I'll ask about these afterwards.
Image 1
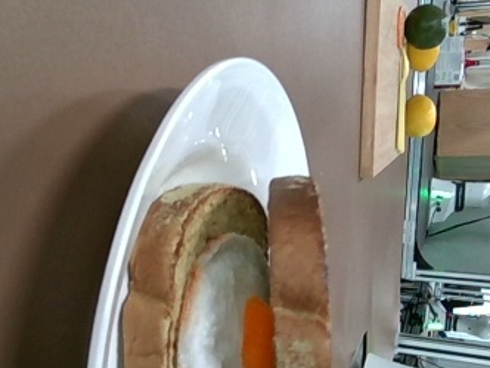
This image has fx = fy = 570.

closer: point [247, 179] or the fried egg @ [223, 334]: the fried egg @ [223, 334]
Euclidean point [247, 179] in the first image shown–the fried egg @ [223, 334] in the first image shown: 91 millimetres
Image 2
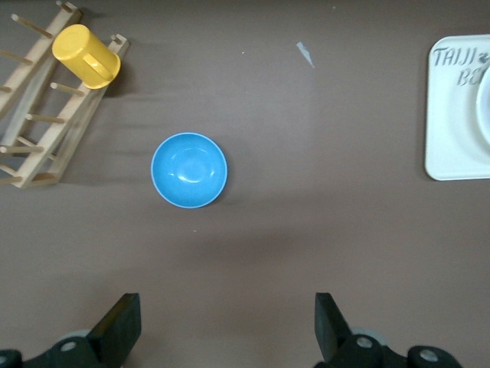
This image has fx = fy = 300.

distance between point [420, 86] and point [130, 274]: 676 millimetres
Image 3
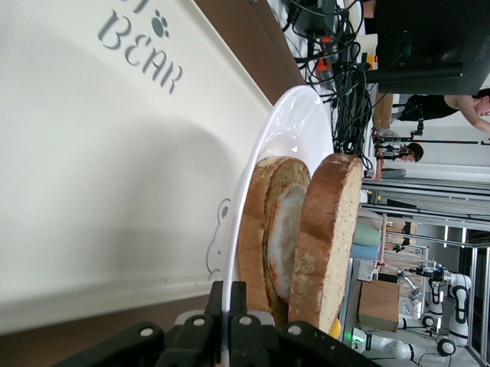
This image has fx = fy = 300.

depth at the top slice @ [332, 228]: 164 millimetres
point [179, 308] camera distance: 300 millimetres
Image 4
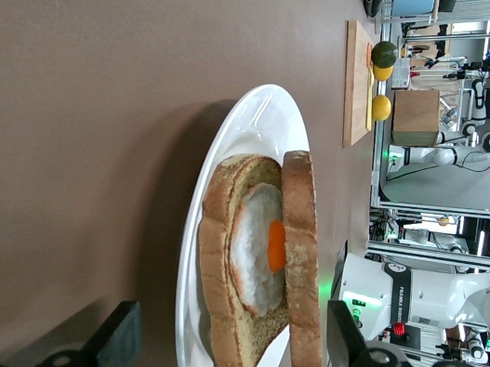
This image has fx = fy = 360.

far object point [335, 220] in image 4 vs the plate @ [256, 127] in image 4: point [335, 220] in image 4
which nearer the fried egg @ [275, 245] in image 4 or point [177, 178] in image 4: point [177, 178] in image 4
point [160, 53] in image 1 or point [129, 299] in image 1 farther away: point [160, 53] in image 1
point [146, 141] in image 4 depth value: 175 millimetres
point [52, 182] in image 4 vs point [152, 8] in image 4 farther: point [152, 8] in image 4
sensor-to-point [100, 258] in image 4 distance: 154 millimetres
